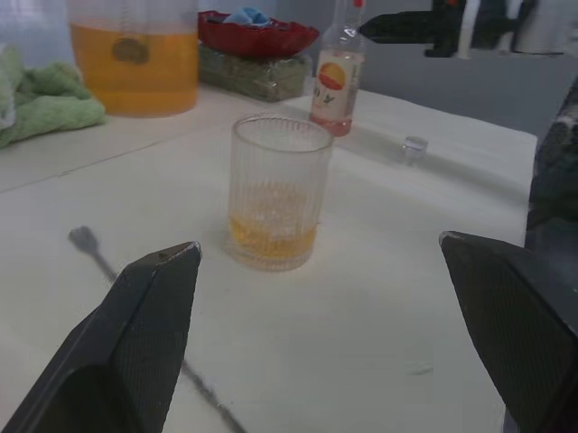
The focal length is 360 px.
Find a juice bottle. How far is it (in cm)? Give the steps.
Position in the image: (341, 58)
Edge pixels: (319, 62), (361, 70)
Apparent size = sqrt((361 - 319)**2 + (70 - 62)**2) = 43 px
Actual size ~ 5.5 cm
Distance = focal length * actual size / apparent size = 360 * 5.5 / 43 = 46.0 cm
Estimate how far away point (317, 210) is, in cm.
24.7
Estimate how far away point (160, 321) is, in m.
0.072
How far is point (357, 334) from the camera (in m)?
0.217
